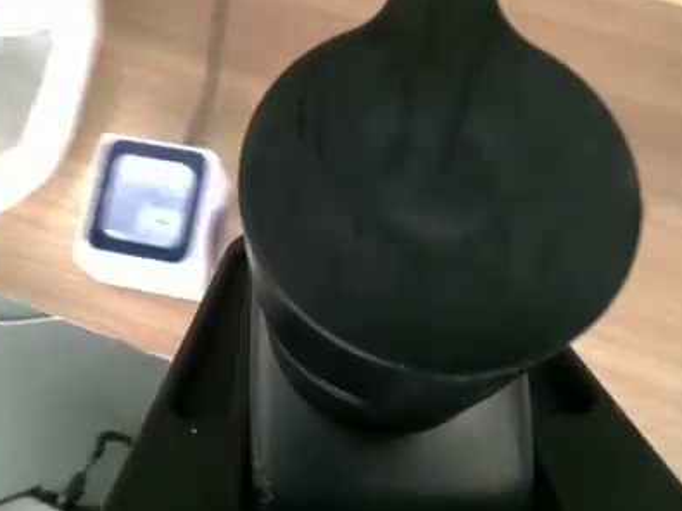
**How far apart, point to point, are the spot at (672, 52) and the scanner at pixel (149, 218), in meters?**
About 0.515 meters apart.

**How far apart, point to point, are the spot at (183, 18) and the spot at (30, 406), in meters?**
About 0.926 meters apart.

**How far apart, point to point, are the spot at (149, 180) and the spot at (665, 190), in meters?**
About 0.453 meters apart.

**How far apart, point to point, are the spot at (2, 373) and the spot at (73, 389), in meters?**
About 0.158 meters apart.

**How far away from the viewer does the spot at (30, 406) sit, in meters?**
Roughly 1.120 meters.

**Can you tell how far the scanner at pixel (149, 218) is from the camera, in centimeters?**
About 43.3 centimeters.

